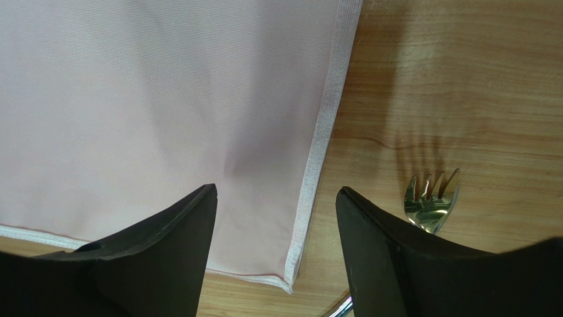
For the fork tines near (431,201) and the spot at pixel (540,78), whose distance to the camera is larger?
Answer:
the fork tines near (431,201)
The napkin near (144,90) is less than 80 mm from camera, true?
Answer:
no
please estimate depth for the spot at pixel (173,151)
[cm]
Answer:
17.0 cm
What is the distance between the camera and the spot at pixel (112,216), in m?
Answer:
0.205 m
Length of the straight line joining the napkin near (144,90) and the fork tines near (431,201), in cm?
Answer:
16.5 cm
